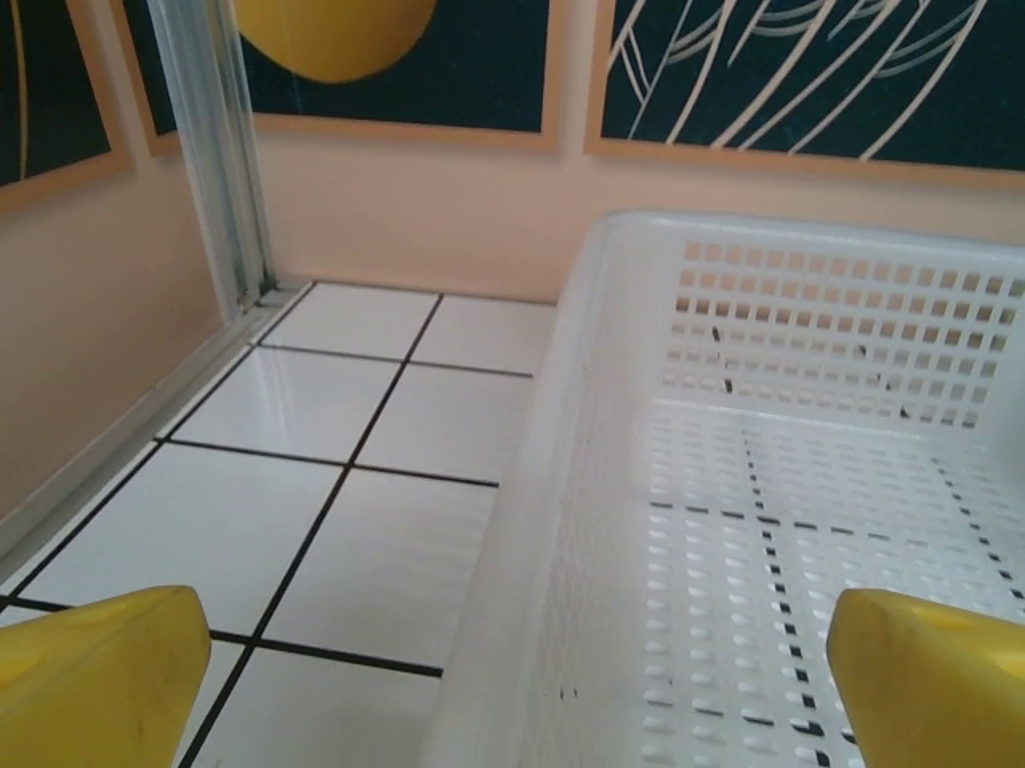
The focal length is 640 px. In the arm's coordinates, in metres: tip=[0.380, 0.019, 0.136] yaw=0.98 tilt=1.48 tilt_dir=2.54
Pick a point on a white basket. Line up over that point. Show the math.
White basket: at (774, 423)
Spot straight below the gripper: below the picture
Gap right in the picture ≈ 0.147 m
Gap up in the picture ≈ 0.222 m
Picture right, in the arm's axes = (cos(yaw), sin(yaw)) = (cos(0.98), sin(0.98)) = (0.557, 0.830)
Picture up, in the arm's axes = (-sin(yaw), cos(yaw)) = (-0.830, 0.557)
Move = gap right × picture right + gap up × picture up = 0.147 × (0.557, 0.830) + 0.222 × (-0.830, 0.557) = (-0.102, 0.246) m
New position = tip + move = (0.380, 0.019) + (-0.102, 0.246) = (0.278, 0.265) m
Length of the move = √((-0.102)² + 0.246²) = 0.266 m
Lined up before moving (within 0.02 m)? 0.266 ≥ 0.02, so no
